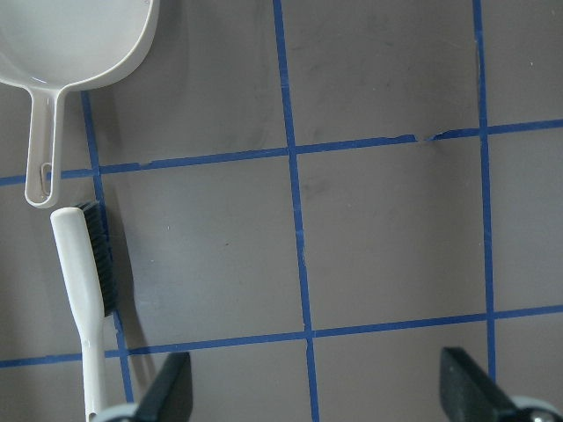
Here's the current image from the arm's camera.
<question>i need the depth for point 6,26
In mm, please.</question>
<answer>479 millimeters</answer>
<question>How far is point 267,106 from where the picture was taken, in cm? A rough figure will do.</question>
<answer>49 centimeters</answer>
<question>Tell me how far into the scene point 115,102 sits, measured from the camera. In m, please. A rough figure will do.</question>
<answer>0.49 meters</answer>
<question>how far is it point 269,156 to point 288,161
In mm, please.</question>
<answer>24 millimeters</answer>
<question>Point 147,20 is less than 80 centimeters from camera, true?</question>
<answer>yes</answer>
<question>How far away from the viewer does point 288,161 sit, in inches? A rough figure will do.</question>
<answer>20 inches</answer>
